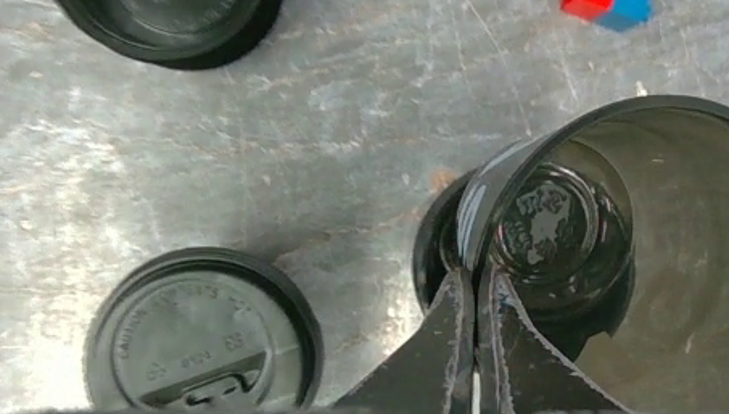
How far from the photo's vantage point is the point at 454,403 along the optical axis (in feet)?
0.261

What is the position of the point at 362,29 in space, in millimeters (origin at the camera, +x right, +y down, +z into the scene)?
(1, -94, 376)

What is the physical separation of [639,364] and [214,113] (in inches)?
10.32

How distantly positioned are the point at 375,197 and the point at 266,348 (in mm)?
125

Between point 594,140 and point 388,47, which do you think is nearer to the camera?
point 594,140

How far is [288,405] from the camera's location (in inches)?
11.05

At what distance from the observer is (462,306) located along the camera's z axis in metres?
0.118

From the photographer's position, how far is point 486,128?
0.381 metres

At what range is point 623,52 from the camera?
38.0cm

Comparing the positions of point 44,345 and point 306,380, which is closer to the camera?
point 306,380

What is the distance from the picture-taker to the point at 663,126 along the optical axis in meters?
0.173

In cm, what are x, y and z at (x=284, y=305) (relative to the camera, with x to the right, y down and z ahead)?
(-3.0, 3.9, 28.3)

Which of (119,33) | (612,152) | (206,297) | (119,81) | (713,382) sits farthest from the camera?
(119,81)

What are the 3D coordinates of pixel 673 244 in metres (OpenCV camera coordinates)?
(0.092, 0.011, 0.194)

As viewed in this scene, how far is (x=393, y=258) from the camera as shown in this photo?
384mm

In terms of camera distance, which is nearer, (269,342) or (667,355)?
(667,355)

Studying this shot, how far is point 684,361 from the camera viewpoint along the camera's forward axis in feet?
0.587

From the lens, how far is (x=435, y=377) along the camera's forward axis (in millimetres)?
88

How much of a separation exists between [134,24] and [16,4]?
88mm

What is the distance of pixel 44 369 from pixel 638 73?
35.5 centimetres

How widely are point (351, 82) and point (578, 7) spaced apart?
129 mm

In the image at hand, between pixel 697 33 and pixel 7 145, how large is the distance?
37.4cm

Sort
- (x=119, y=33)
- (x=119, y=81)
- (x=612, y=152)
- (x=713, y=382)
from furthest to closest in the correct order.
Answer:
(x=119, y=81) > (x=119, y=33) > (x=612, y=152) > (x=713, y=382)
